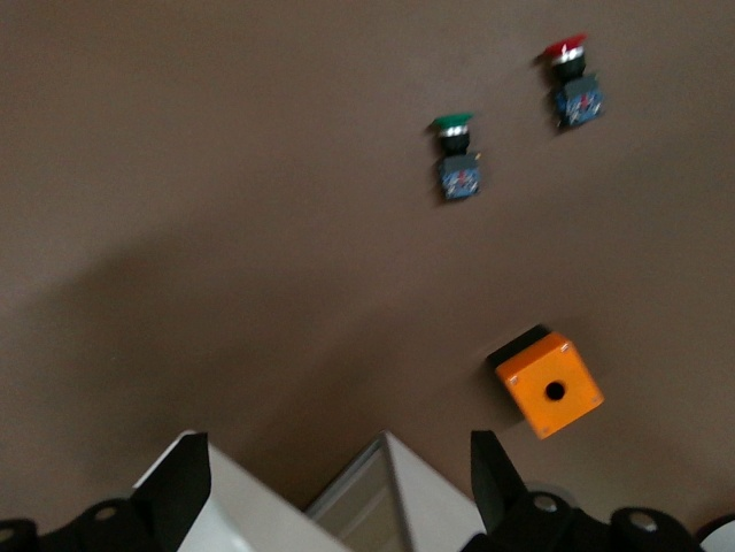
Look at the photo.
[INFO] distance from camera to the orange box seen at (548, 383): 17.3 inches
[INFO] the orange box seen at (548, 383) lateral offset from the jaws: 7.5 inches to the right
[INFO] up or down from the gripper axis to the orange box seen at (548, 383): down
